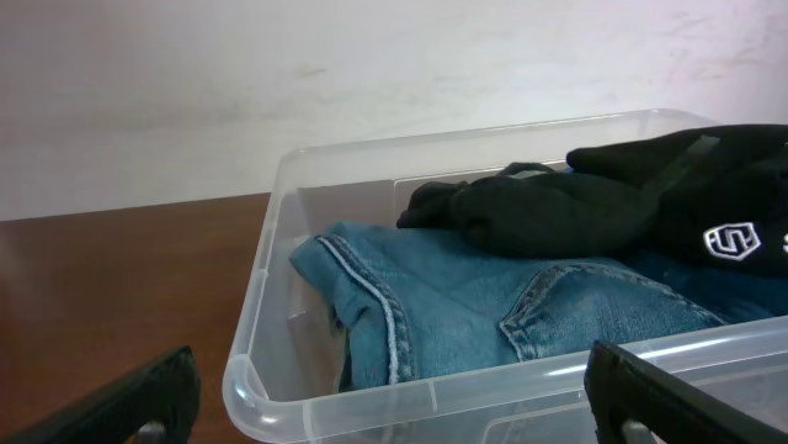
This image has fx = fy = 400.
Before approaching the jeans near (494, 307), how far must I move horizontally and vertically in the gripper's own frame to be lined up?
Right 5.2 centimetres and down 5.9 centimetres.
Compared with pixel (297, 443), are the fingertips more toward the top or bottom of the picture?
Top.
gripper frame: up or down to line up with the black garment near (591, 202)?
Down.
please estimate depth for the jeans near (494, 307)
Roughly 20.8 centimetres.
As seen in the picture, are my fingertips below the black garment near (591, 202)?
Yes.
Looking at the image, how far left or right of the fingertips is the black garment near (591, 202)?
Right 12.5 centimetres.
